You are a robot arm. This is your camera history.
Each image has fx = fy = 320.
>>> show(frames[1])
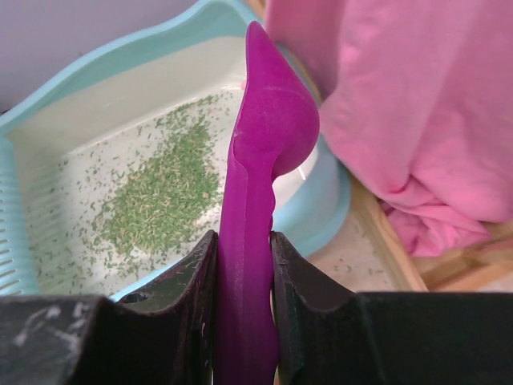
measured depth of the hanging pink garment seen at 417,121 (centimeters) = 23.1
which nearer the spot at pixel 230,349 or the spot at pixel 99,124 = spot at pixel 230,349
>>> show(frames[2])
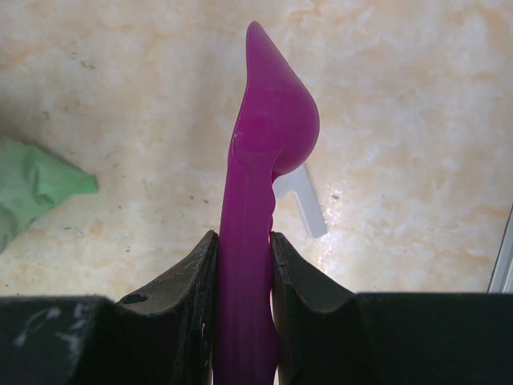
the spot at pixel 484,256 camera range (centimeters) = 31.7
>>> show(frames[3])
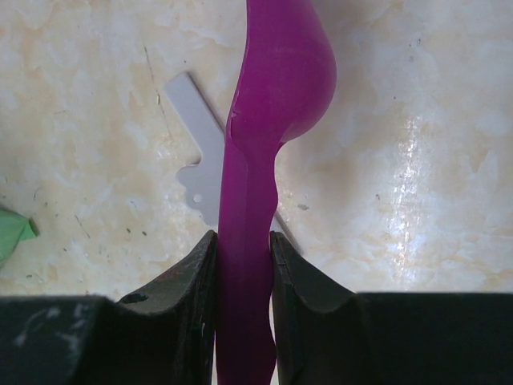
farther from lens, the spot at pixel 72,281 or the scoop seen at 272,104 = spot at pixel 72,281
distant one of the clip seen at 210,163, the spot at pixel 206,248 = clip seen at 210,163
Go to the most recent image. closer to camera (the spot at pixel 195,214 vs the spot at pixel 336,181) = spot at pixel 336,181
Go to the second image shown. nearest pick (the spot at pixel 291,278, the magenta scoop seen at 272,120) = spot at pixel 291,278
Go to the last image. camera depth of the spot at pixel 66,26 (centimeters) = 22.7
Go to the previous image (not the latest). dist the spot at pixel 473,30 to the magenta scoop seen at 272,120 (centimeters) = 26.4
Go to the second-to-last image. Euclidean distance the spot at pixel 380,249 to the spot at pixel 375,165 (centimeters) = 8.7
